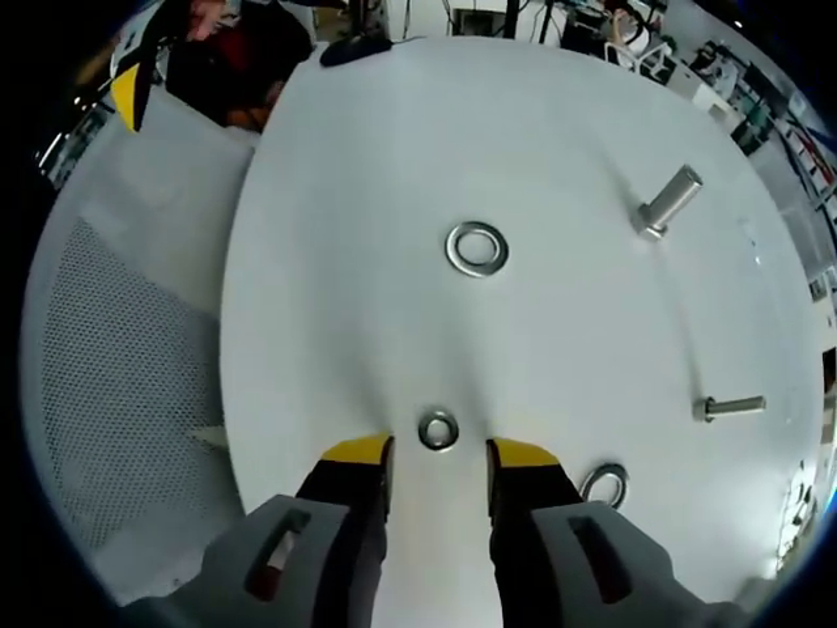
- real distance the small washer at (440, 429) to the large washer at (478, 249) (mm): 96
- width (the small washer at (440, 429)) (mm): 19
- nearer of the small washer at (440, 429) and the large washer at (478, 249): small washer
